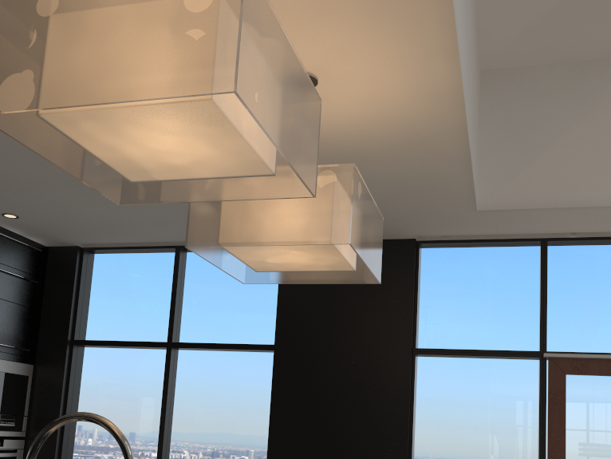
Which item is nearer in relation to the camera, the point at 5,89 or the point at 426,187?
the point at 5,89

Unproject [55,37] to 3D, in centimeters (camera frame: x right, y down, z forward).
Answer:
(-48, -36, 139)

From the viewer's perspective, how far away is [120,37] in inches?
53.1

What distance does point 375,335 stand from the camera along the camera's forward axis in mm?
4370

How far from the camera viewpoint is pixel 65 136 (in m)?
1.67

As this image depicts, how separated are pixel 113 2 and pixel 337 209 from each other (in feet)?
3.22

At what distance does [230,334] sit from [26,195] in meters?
1.57

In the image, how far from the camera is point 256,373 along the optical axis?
4.61 meters

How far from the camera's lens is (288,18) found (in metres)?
2.29

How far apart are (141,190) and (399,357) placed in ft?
9.05

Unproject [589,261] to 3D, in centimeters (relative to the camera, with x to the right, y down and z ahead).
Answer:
(170, 19, 426)

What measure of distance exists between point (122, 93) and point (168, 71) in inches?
3.8

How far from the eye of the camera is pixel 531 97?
401cm

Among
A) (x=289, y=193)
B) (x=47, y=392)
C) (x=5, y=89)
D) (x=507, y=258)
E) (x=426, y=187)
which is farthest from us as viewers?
(x=47, y=392)

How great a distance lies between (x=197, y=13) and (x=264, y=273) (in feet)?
5.06

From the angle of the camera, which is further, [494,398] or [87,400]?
[87,400]

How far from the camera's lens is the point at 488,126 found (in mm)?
4030

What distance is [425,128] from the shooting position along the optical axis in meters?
2.98

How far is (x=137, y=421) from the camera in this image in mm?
4737

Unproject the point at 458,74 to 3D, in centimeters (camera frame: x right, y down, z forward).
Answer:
(53, -53, 255)

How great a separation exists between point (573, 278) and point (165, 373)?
2697 millimetres

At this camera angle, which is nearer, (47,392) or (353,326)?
(353,326)

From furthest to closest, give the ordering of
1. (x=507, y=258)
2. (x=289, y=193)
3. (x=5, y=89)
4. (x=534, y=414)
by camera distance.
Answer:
(x=507, y=258) > (x=534, y=414) > (x=289, y=193) > (x=5, y=89)
